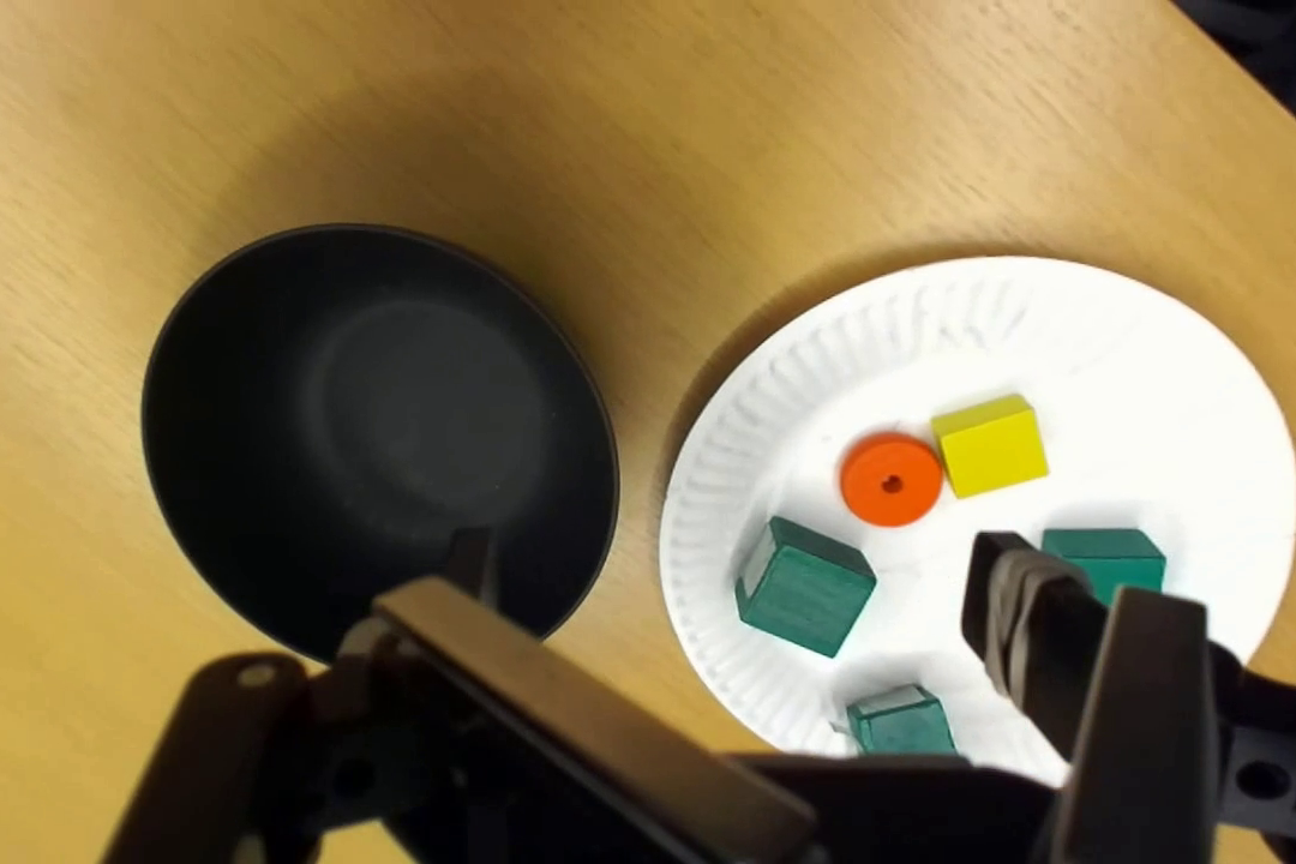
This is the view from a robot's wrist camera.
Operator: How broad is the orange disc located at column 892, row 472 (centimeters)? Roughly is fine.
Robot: About 4 centimeters.
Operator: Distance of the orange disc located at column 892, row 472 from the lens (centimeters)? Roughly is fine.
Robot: About 33 centimeters.
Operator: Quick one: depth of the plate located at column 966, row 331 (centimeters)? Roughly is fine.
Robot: About 32 centimeters.
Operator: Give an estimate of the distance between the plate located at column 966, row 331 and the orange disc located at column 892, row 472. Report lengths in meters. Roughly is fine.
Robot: About 0.06 meters.
